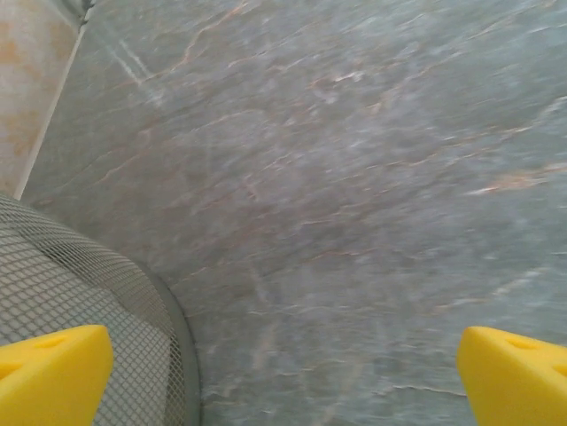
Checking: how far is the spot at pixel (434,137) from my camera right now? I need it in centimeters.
21.2

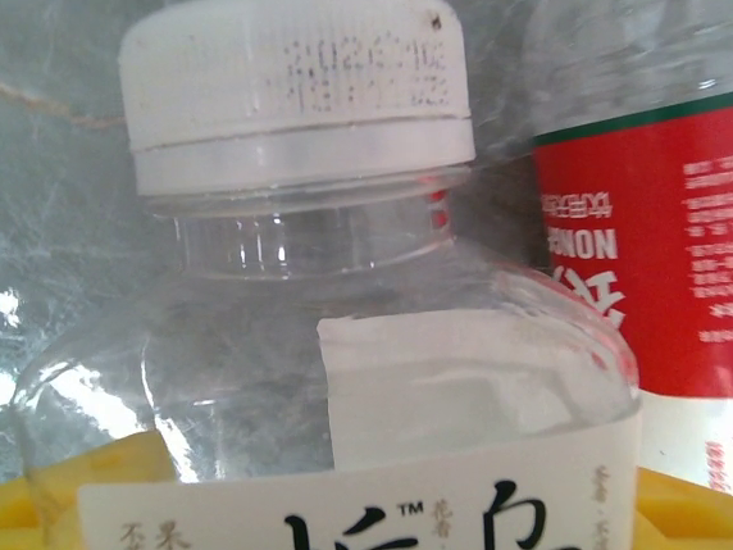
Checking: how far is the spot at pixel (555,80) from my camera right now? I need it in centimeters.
13.6

